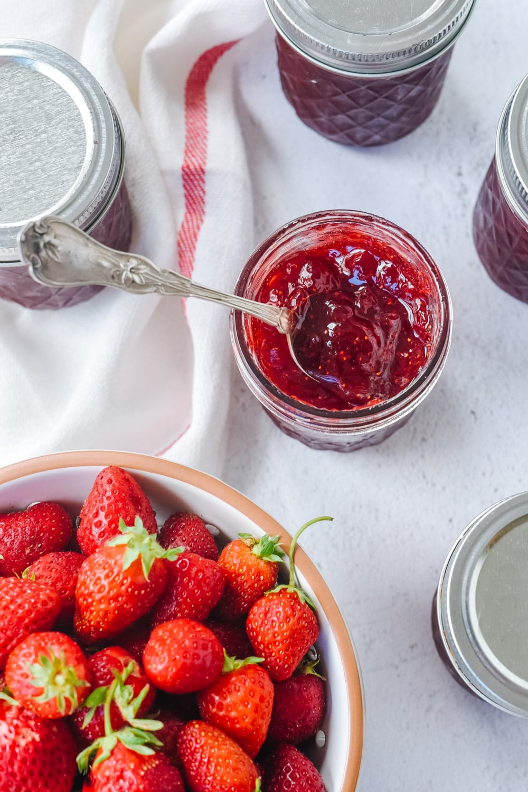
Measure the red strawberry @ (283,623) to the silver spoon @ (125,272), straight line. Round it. 12 cm
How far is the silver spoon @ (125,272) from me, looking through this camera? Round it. 40 cm
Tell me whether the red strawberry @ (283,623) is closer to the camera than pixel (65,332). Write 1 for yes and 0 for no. 1
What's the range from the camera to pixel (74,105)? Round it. 46 cm
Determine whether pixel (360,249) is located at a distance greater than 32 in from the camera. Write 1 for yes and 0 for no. 0
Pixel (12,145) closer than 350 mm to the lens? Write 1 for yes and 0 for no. 0
